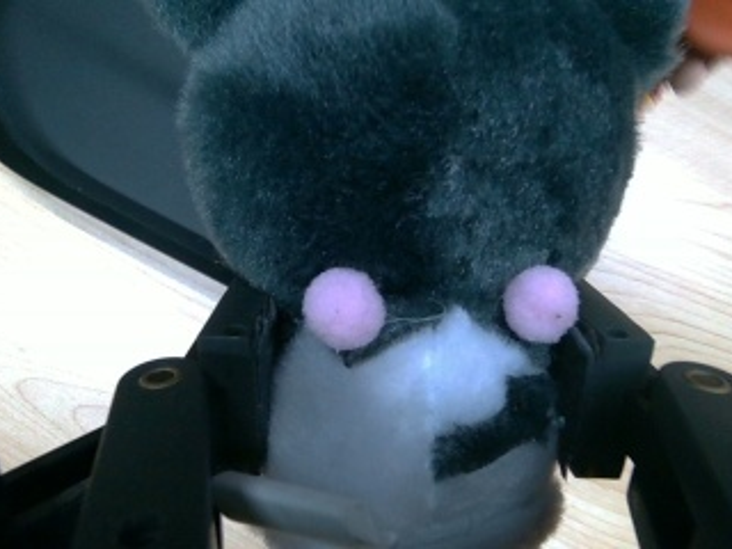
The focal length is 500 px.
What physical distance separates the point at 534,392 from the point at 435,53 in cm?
5.2

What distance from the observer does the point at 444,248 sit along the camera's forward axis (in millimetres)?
71

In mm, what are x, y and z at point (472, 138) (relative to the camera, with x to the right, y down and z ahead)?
(14, -18, 66)

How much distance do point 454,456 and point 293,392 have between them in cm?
2.7

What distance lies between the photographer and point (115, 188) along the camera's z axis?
22.8cm

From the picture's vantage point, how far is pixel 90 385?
23.3cm

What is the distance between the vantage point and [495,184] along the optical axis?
6.9 centimetres

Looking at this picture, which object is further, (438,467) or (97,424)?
(97,424)

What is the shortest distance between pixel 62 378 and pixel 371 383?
0.217 meters

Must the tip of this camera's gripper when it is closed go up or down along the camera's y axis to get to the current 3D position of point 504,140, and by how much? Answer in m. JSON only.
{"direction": "up", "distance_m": 0.024}

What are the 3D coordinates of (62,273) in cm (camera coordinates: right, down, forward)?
(-14.3, -0.1, 23.1)

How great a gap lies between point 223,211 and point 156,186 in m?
0.174

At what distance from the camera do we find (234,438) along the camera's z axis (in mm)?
77

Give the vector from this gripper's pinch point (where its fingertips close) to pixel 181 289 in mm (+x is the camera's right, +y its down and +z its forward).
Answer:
(-94, 0, 119)

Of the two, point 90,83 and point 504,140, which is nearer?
point 504,140

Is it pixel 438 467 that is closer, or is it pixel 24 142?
pixel 438 467

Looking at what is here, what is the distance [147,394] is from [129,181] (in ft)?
0.618

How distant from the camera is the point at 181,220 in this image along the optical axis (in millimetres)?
228

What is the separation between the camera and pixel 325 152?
0.221 feet

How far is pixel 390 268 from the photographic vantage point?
0.073m

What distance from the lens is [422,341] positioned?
0.241 feet

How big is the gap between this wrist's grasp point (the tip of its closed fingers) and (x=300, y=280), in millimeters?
41

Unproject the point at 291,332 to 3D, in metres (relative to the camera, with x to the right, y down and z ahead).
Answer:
(-0.013, 0.010, 0.084)

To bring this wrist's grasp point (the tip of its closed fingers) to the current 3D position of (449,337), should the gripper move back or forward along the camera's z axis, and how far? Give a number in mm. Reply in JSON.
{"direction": "back", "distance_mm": 38}

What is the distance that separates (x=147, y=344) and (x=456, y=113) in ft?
0.688
